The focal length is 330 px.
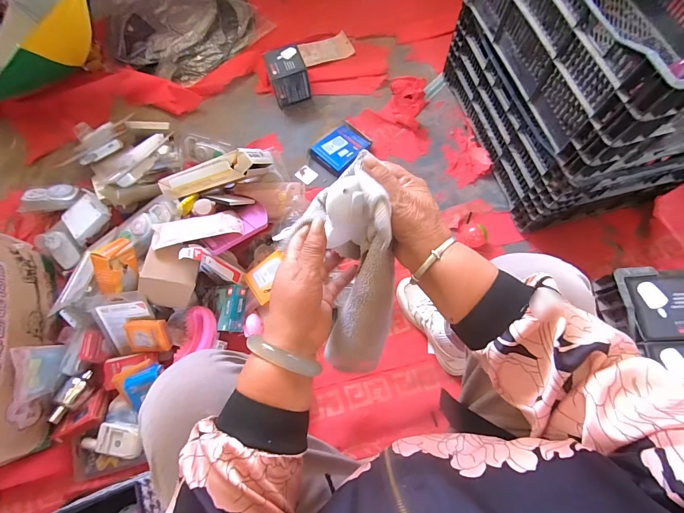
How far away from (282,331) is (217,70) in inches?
43.47

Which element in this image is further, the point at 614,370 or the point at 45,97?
the point at 45,97

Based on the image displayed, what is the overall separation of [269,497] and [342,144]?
882 millimetres

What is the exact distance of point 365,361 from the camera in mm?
387

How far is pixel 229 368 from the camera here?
1.167 feet

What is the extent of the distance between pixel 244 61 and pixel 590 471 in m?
1.275

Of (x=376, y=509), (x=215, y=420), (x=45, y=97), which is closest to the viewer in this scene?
(x=376, y=509)

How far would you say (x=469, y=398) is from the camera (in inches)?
16.48

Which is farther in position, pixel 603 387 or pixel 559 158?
pixel 559 158

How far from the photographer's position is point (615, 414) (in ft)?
0.791

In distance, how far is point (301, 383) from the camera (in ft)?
0.992

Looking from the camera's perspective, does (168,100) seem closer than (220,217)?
No

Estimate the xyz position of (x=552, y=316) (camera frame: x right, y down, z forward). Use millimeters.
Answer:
(175, 50, 278)

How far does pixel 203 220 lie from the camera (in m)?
0.784

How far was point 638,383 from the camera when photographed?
0.254 meters

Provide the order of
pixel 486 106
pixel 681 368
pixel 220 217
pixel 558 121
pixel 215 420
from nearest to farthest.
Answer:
pixel 215 420, pixel 681 368, pixel 558 121, pixel 220 217, pixel 486 106

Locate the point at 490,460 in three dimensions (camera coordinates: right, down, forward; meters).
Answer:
(0.111, 0.152, 0.248)

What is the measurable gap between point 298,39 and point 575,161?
997 millimetres

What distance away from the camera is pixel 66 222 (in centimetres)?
83.8

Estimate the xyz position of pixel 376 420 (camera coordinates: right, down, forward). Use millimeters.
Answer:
(74, 354, 719)

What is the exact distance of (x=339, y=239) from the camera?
0.354m

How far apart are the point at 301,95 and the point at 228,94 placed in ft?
0.851

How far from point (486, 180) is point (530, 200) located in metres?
0.172
